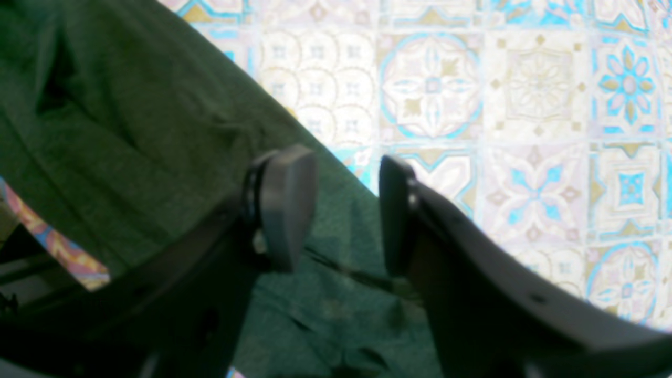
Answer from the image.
depth at the T-shirt at [132, 115]	20 centimeters.
how much farther the surface at [616, 41] is than the surface at [221, 65]	3 centimeters.
lens-to-surface at [374, 208] distance	22 centimeters.
nearest pick (the surface at [282, 293], the surface at [638, 149])	The surface at [282, 293].
true distance the T-shirt at [132, 115] to the surface at [616, 41]	39 centimeters.
the surface at [385, 60] range from camera	22 centimeters.
